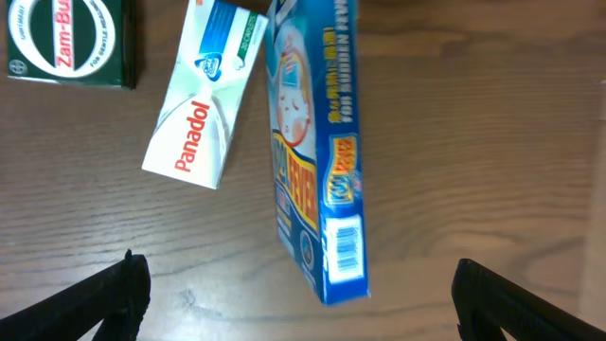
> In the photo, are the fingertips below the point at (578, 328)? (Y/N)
N
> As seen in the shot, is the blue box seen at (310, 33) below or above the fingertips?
above
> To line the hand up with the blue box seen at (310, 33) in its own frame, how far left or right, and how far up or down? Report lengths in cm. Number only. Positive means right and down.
[0.4, -6.9]
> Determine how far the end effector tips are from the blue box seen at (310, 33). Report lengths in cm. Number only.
10.6
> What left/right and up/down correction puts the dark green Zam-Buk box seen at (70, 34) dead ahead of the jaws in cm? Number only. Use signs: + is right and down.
[-14.1, -6.9]
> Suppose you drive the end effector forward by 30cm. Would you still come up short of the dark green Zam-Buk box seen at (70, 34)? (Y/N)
N
